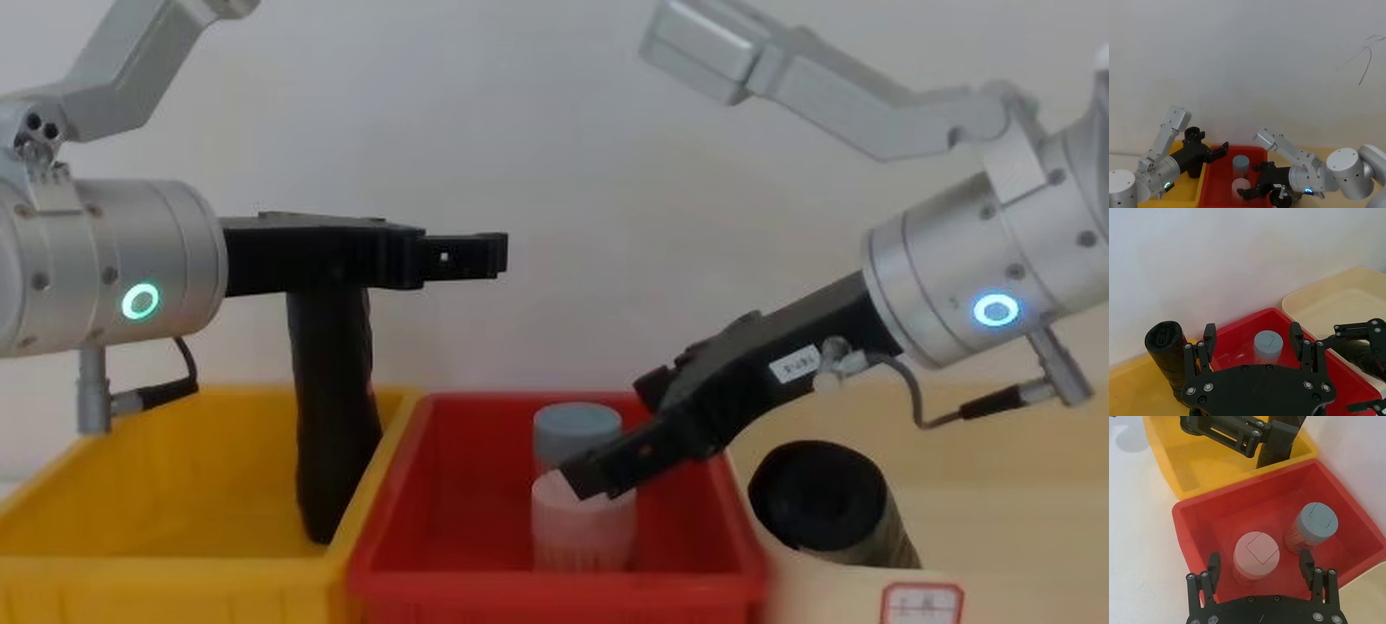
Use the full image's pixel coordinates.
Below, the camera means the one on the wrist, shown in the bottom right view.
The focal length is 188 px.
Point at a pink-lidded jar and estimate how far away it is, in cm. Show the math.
Location: (1256, 552)
Opposite edges: (1245, 576), (1267, 534)
Span in the image = √((1267 − 1245)² + (576 − 534)²) = 47 px
True span ≈ 5.2 cm
Distance = focal length × true span ÷ span in the image = 188 × 5.2 ÷ 47 = 20.8 cm
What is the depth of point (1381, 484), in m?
0.256
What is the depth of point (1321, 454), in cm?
32.5
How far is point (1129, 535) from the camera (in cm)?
27.8
